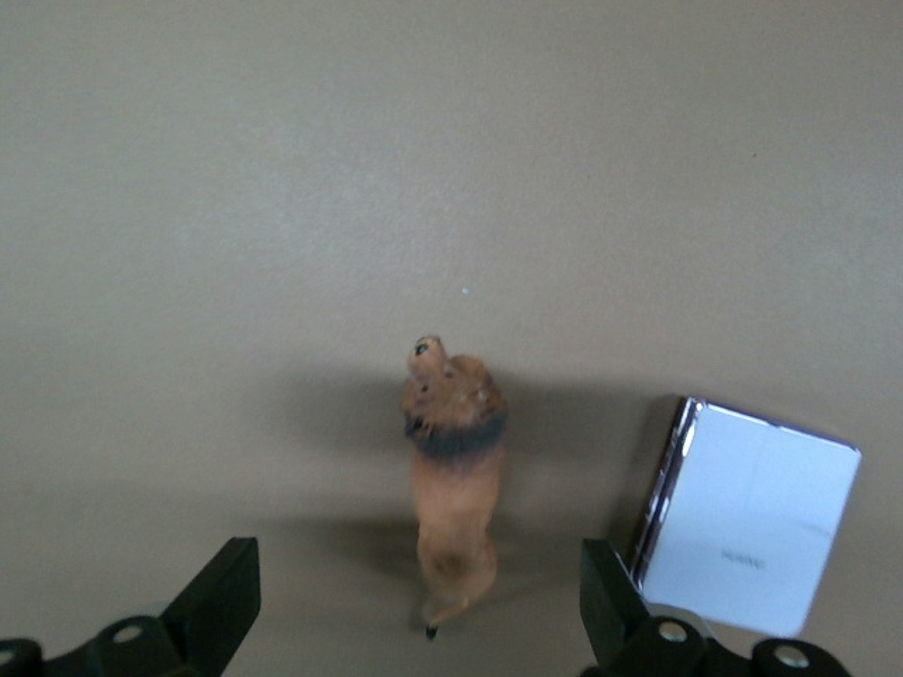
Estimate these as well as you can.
Tell me the x, y, z offset in mm from the gripper's fingertips to the lion statue, along camera axes x right, y down, z forward. -> (9, -18, 5)
Estimate the pale lavender rectangular phone's position minus the fingertip point, component-wise along the camera axes x right, y down, z forward, in mm. -> (133, 11, 65)
